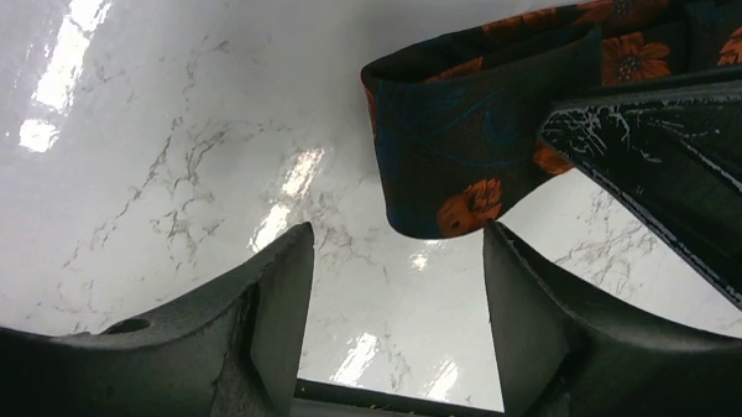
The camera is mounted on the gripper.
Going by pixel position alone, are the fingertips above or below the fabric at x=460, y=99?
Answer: below
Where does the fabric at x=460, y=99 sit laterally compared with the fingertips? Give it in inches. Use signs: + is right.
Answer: +0.7
